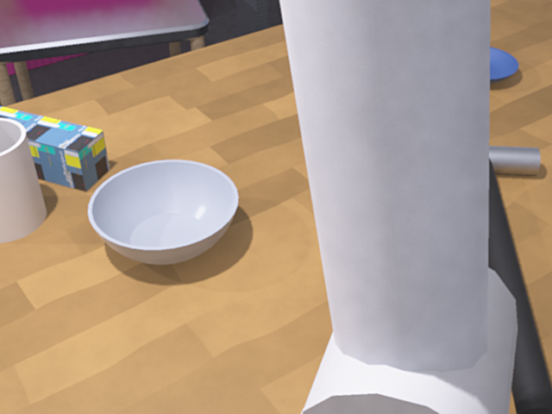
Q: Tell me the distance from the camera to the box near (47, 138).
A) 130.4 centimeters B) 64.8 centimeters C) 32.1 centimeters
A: B
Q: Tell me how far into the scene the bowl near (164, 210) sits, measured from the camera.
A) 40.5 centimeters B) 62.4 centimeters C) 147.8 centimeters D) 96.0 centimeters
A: B
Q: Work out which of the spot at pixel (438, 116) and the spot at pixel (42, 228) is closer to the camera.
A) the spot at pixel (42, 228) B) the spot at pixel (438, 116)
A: B
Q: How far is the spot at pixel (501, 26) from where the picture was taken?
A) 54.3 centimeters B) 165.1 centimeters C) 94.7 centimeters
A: C
